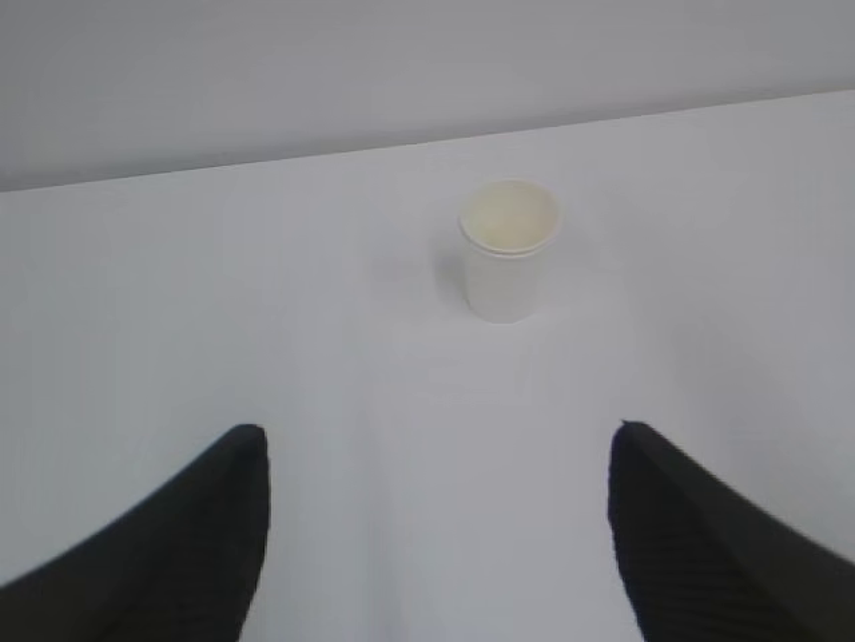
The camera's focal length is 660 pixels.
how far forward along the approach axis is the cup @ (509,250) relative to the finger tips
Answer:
The cup @ (509,250) is 30.3 cm ahead.
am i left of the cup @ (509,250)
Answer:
yes
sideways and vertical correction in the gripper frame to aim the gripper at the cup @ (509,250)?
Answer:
Move the gripper 4.8 cm to the right and 4.9 cm down.
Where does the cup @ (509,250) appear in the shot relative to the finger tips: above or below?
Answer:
The cup @ (509,250) appears above the finger tips in the shot.
